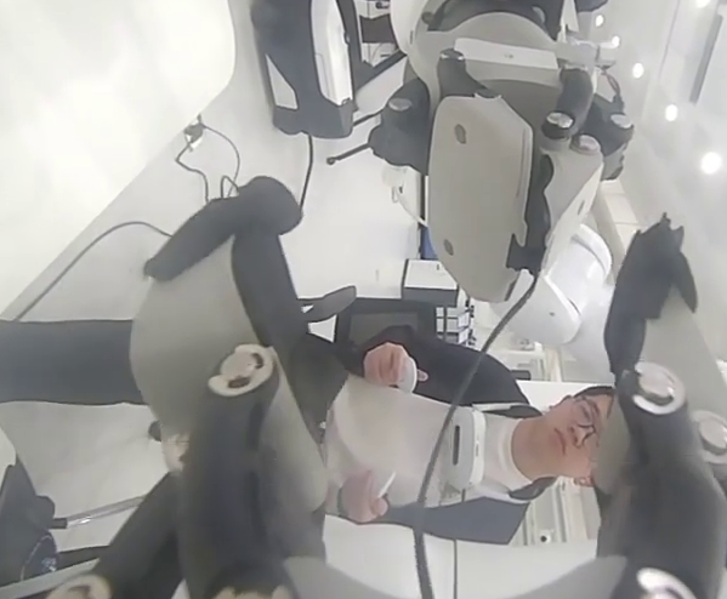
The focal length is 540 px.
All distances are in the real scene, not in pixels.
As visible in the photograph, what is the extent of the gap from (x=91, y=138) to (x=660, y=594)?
42.1 centimetres

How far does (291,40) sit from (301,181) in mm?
778

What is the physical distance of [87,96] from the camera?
38.7 centimetres

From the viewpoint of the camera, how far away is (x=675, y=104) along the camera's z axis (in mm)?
5232

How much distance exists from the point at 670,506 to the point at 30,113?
15.12 inches

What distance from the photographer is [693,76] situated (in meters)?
4.935

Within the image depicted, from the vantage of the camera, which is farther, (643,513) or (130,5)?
(130,5)

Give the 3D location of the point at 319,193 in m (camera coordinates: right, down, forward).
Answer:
(-0.197, -0.605, 3.040)

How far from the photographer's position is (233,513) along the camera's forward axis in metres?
0.081

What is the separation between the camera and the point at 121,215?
5.282 feet

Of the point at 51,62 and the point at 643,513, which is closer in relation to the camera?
the point at 643,513

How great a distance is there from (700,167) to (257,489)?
6094mm

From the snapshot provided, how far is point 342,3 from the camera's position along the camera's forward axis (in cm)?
232.6

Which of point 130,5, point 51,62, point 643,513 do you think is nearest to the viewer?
point 643,513

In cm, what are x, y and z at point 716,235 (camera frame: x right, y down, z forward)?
(355.6, -64.0, 476.6)

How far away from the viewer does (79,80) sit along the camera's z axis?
380 millimetres

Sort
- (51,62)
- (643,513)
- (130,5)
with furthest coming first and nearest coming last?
1. (130,5)
2. (51,62)
3. (643,513)

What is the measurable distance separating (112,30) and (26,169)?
12.7 cm

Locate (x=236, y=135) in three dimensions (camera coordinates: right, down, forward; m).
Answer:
(-0.447, -0.639, 2.138)

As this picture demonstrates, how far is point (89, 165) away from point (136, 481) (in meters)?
1.554

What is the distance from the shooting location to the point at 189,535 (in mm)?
81

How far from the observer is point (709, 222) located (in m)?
4.840
